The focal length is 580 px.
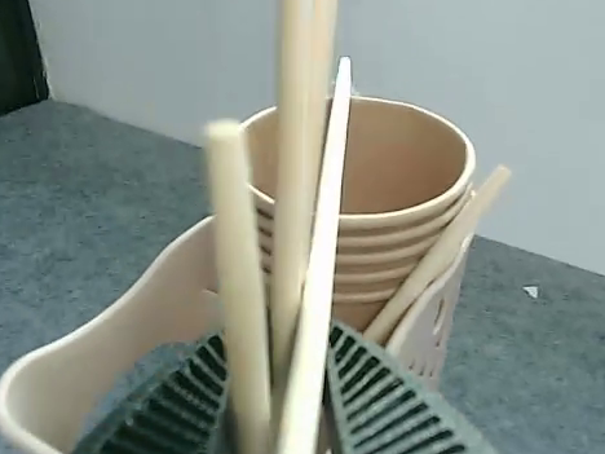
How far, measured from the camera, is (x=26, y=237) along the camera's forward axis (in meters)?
0.444

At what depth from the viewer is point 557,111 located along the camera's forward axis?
0.398 m

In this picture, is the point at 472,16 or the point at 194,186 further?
the point at 194,186

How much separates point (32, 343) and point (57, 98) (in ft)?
1.539

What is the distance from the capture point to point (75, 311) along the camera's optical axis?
381 mm

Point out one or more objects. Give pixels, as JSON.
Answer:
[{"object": "basket", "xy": [62, 374]}, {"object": "stacked cups", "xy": [403, 167]}]

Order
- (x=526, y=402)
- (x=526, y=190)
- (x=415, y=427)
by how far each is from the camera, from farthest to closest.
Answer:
(x=526, y=190) > (x=526, y=402) > (x=415, y=427)

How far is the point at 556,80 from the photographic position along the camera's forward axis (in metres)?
0.389

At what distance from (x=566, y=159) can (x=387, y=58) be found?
0.157 meters

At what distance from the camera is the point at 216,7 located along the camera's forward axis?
54.0cm

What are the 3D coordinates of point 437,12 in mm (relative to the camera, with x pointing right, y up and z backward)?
(99, 157, -416)

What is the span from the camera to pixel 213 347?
0.109 metres

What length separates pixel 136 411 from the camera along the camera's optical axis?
0.092 metres

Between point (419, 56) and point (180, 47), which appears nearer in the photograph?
point (419, 56)

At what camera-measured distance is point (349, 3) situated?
0.453 metres

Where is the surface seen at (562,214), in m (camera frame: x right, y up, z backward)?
(0.195, 0.010, -0.427)

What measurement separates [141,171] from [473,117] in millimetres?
296

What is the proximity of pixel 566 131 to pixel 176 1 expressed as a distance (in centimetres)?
38.0
